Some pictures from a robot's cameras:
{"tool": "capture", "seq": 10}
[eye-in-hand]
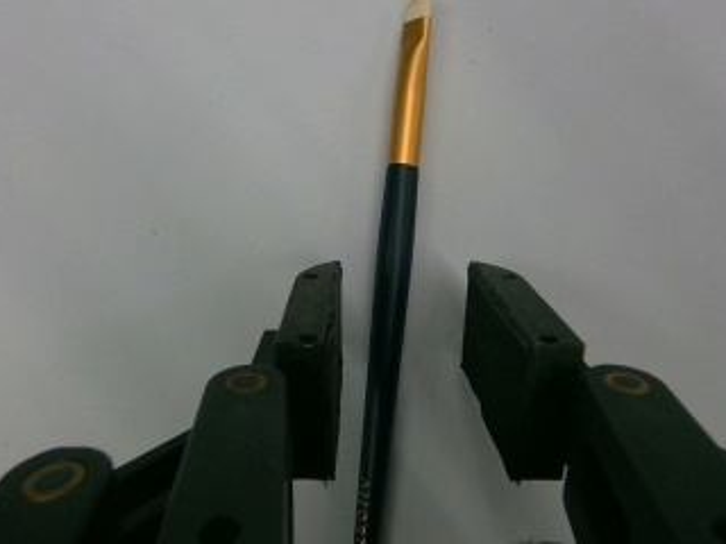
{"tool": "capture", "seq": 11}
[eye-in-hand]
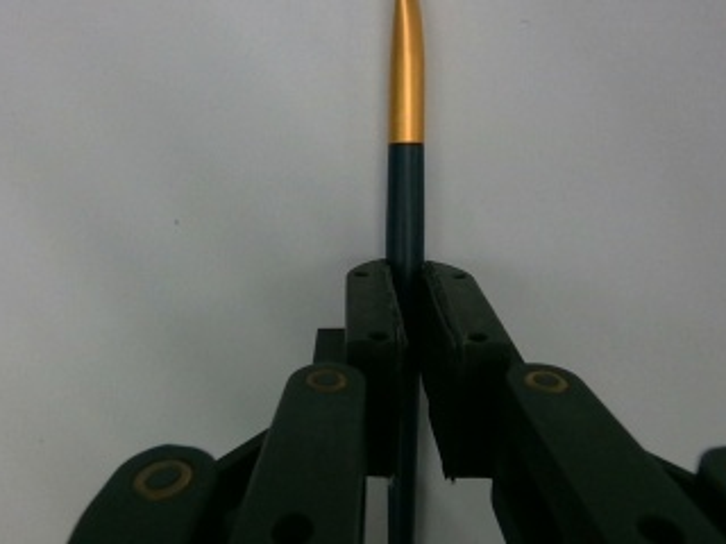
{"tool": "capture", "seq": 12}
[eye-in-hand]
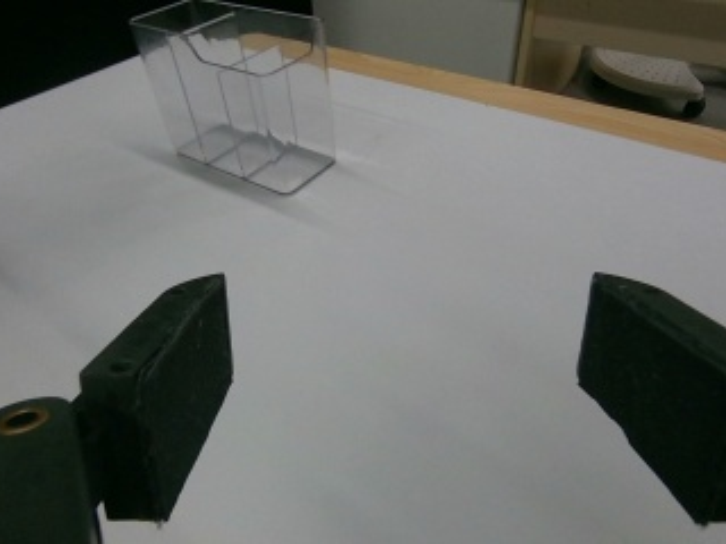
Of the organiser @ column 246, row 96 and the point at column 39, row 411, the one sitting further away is the organiser @ column 246, row 96.
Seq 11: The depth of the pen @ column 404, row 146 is 9.6 cm.
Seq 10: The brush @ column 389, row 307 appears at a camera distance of 11.4 cm.
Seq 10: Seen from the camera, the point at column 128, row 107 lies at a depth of 11.7 cm.
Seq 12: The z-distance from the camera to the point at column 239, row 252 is 30.1 cm.
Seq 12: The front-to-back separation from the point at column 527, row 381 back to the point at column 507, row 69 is 118.7 cm.
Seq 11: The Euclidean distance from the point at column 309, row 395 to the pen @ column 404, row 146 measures 5.4 cm.
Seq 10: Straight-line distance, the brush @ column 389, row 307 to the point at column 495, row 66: 6.4 cm.
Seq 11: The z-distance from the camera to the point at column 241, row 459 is 6.4 cm.
